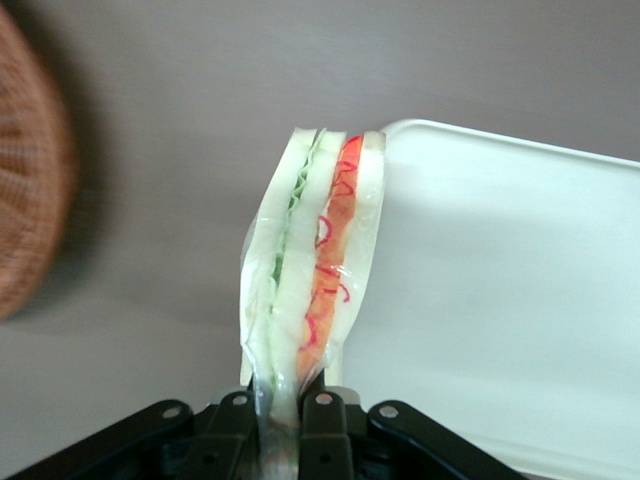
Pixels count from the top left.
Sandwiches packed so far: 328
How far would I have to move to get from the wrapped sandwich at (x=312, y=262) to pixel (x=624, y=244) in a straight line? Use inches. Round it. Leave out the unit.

11

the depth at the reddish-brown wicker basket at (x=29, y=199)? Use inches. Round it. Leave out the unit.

12

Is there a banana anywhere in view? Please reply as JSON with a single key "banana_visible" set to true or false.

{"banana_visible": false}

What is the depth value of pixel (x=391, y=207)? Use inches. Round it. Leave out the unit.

11

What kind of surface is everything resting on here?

A plain grey surface

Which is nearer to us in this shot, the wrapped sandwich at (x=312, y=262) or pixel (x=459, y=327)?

wrapped sandwich at (x=312, y=262)

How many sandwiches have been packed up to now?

So far, 328 sandwiches have been packed.

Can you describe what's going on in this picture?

A black gripper is holding a sandwich wrapped in clear plastic, with green and orange-red fillings between slices of white bread. A white tray lies to the right, and part of a brown wicker basket shows at the left edge. Everything is set against a plain grey surface.

